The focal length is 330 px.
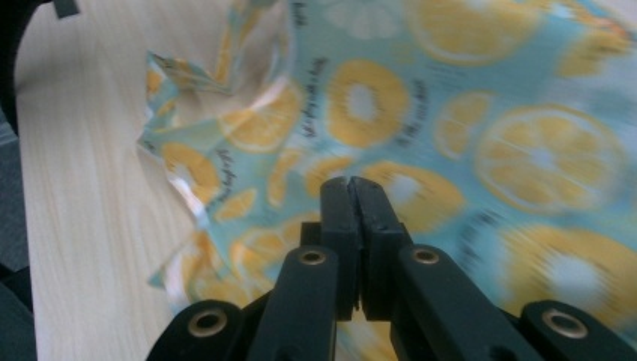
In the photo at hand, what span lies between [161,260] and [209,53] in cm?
19.0

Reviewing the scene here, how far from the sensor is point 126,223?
7.90 inches

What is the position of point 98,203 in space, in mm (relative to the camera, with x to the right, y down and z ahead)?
(-141, 15, 208)

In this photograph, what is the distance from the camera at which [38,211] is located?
20.6 cm

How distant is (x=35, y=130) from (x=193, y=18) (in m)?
0.169

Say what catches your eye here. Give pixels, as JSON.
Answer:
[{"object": "printed bag", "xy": [451, 113]}]

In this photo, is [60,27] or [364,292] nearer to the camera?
[364,292]

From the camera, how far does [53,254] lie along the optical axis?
0.191 m

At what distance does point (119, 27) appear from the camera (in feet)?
1.016

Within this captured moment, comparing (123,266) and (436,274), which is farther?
(123,266)

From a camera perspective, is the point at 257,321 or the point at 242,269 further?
the point at 242,269

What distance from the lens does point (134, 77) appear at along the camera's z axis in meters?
0.273

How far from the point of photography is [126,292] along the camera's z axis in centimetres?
17.8

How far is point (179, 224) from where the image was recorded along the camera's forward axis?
0.200 m

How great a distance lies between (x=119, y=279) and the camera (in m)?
0.182

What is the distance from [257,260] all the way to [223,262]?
2.0 cm

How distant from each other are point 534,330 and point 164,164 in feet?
0.724

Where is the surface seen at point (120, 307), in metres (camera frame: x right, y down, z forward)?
(-0.106, 0.068, 0.174)
